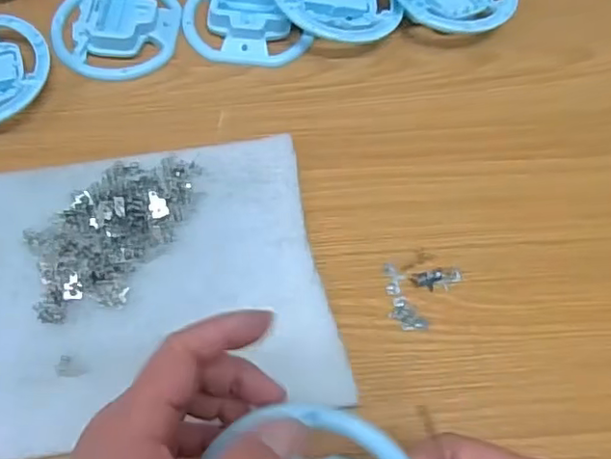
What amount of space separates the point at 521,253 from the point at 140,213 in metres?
0.241

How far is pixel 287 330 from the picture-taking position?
0.349 m

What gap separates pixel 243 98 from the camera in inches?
17.34

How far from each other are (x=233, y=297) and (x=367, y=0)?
27.0 cm

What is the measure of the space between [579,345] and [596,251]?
6.5cm

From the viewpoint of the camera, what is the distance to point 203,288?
35.3 cm

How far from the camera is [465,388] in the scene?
1.154 ft

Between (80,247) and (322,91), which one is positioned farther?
(322,91)

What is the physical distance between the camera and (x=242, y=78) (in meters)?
0.449

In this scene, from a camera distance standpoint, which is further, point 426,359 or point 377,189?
point 377,189

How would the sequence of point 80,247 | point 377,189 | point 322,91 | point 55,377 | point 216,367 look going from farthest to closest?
point 322,91
point 377,189
point 80,247
point 55,377
point 216,367

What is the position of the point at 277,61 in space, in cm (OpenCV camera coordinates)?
(-2.5, -12.7, 45.9)

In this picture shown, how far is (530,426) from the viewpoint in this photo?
347 millimetres

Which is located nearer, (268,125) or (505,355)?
(505,355)

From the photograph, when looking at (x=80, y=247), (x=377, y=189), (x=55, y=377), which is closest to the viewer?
(x=55, y=377)

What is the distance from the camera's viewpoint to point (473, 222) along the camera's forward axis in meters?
0.405

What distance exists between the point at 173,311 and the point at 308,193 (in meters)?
0.124

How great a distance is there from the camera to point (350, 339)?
358 mm

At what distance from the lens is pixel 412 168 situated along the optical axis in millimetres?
421

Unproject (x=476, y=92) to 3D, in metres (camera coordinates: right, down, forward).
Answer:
(0.119, -0.098, 0.463)

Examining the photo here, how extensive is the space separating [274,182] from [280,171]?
0.011 meters

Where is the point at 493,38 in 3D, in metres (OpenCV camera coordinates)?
(0.140, -0.146, 0.497)
